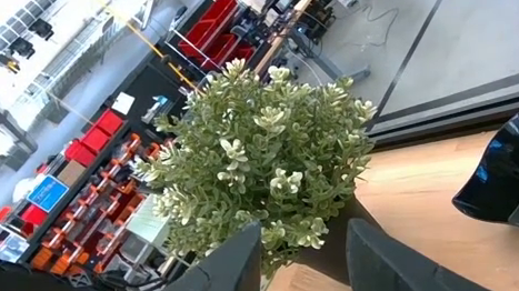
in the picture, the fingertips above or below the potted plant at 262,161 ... Below.
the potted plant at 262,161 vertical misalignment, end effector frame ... Down: 1 in.
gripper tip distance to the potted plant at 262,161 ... 6 in.
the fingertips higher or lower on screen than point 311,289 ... Higher.
